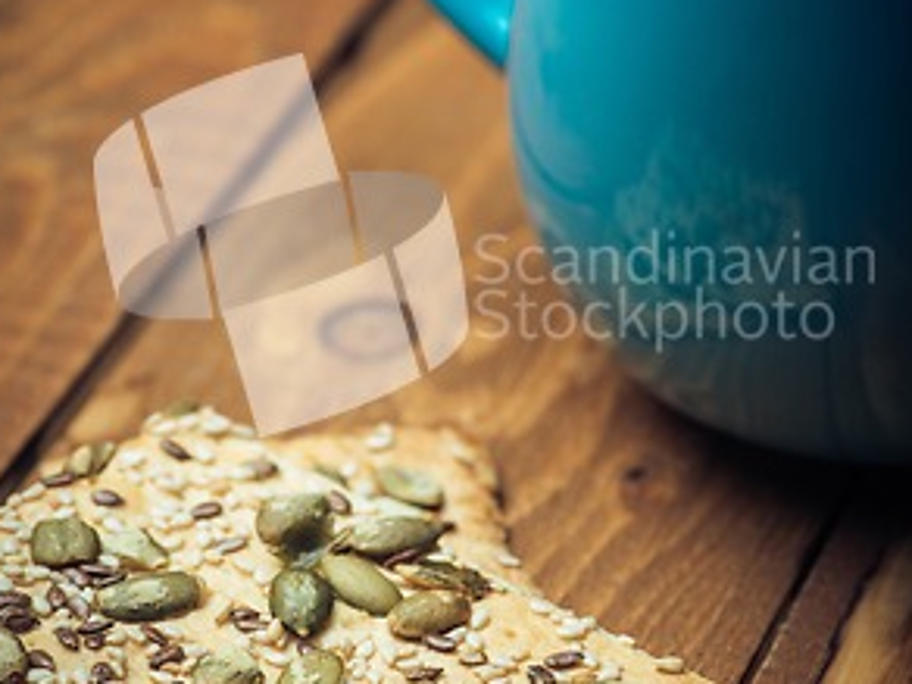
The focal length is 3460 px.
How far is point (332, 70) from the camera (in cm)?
54.5
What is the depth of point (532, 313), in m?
0.505
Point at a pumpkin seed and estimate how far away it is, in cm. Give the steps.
Pixel: (388, 535)
Endpoints: (335, 541), (441, 532)
Apparent size = √((441 - 335)² + (541 - 532)²) = 106 px
True size ≈ 1.4 cm
Depth = focal length · true size / apparent size = 3460 · 1.4 / 106 = 45.7 cm
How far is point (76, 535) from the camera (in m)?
0.442
